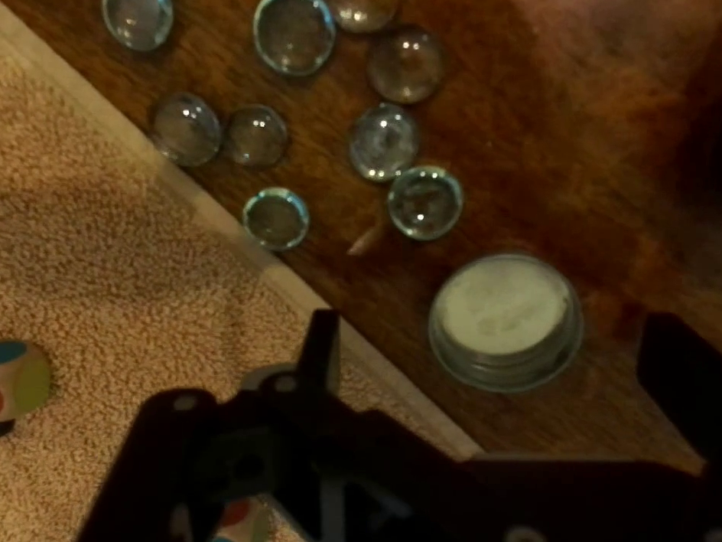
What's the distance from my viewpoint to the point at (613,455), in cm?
18.3 cm
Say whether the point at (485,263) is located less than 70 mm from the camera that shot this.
No
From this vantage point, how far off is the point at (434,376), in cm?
18.1 cm
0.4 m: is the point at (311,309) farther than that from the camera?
No
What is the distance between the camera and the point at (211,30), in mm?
152 mm
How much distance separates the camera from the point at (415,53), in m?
0.146 m
